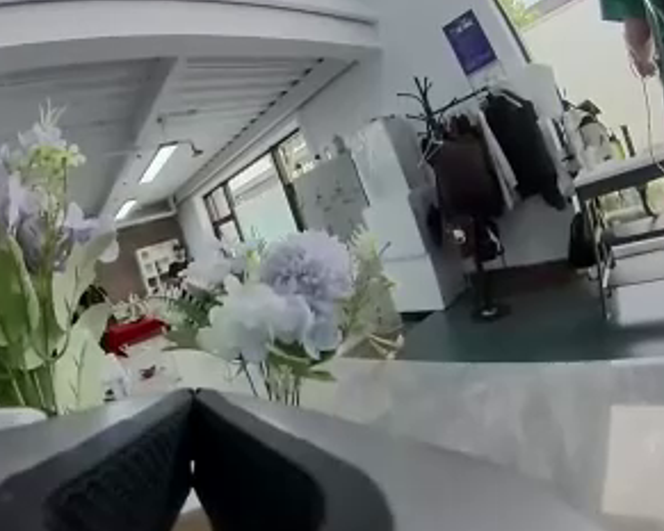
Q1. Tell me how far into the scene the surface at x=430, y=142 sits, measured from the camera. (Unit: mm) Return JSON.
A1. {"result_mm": 2467}

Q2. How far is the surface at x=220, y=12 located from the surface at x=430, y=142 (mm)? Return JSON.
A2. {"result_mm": 1705}

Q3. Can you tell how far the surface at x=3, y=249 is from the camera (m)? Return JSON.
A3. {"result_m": 0.111}

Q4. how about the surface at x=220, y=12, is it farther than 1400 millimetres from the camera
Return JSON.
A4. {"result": true}

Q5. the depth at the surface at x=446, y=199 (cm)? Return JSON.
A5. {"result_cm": 250.7}

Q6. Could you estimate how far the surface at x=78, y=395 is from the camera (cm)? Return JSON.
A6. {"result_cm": 14.2}

